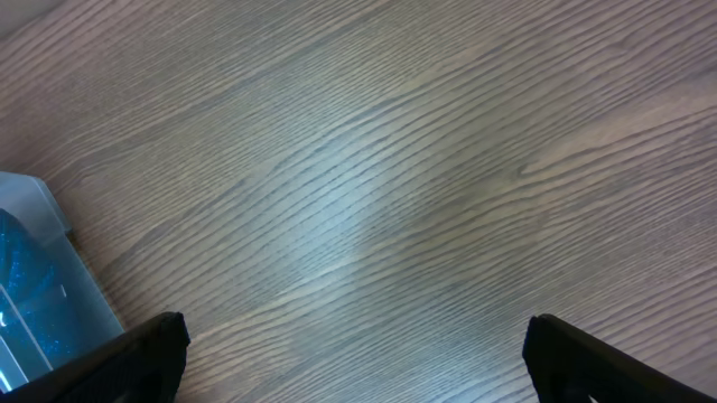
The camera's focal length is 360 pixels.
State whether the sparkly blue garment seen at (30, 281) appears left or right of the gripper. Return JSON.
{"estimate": "left"}

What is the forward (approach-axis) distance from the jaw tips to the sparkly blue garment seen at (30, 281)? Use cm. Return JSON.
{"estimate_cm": 18.5}

